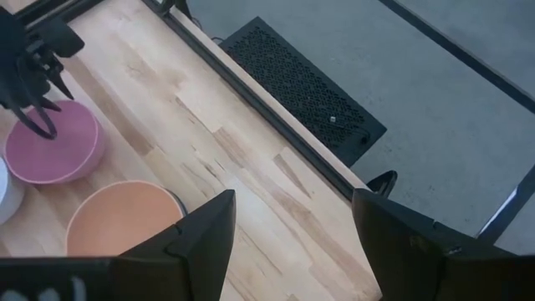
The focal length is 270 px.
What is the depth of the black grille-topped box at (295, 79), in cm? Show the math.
True size ~ 59.7 cm
Edge pixels: (240, 28), (368, 148)
Size in the image = sqrt((368 - 240)**2 + (148 - 28)**2) = 175 px
Depth = focal length * true size / size in the image = 270 * 59.7 / 175 = 92.1 cm
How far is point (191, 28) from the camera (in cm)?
60.1
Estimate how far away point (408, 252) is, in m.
0.070
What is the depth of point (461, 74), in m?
1.623
